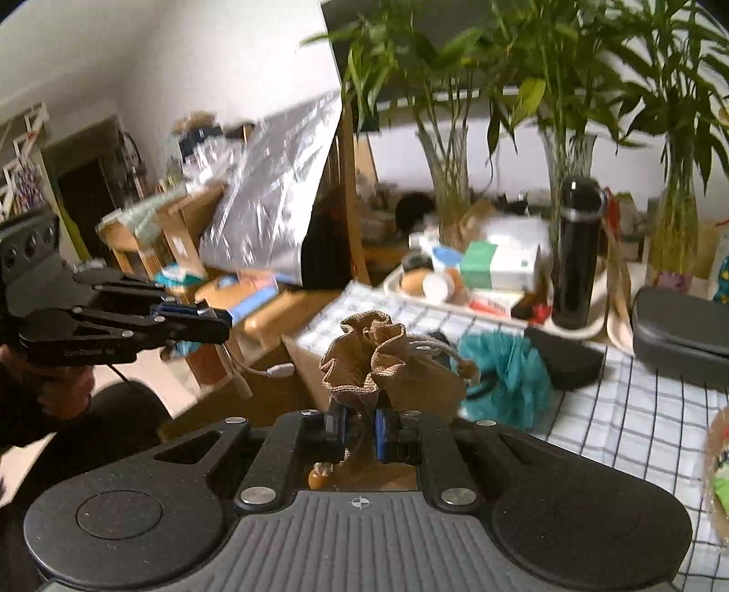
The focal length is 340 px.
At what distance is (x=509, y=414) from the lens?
1.109 ft

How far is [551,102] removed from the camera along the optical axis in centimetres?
39.7

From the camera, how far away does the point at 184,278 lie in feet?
3.57

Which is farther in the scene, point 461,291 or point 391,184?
point 391,184

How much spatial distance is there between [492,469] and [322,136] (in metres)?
0.88

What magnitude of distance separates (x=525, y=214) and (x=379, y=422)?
0.93 meters

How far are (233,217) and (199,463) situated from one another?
3.271 ft

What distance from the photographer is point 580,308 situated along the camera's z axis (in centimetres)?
45.4

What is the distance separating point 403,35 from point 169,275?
116.8 cm

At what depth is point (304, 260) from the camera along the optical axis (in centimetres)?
81.3

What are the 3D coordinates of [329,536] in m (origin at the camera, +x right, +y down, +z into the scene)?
(-0.005, 0.035, 0.046)

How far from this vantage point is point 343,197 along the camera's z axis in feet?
2.95

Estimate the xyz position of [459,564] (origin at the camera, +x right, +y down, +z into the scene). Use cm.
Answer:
(1.5, 3.7, 3.9)

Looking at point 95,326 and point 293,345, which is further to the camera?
point 293,345

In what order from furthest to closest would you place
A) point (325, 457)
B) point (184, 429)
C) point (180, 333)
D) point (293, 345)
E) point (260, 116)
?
point (260, 116), point (293, 345), point (184, 429), point (180, 333), point (325, 457)

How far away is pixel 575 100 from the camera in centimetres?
37.3

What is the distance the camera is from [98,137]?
298.5 cm

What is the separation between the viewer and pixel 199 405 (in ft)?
0.93

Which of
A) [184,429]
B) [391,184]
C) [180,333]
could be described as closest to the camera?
[180,333]

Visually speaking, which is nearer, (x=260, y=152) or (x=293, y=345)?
(x=293, y=345)

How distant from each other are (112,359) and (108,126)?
4943 mm

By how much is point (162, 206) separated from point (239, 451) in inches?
58.05

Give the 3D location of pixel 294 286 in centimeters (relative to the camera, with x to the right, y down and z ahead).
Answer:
(-16.6, -7.4, 84.5)
